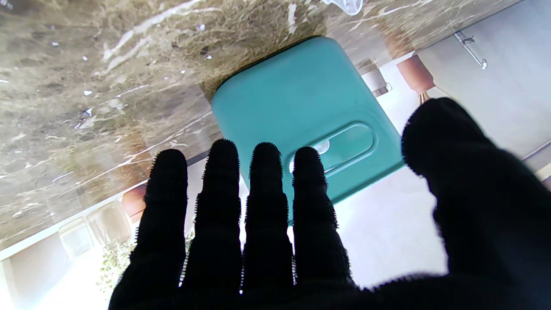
The estimated depth of the container wall at <310, 95> from the camera is 21.1 cm.
From the camera's viewpoint, the closer of the spot at <265, 79> and the spot at <231, 30> is the spot at <231, 30>.
By my estimate, the spot at <463, 13> is 44.0 cm from the camera.
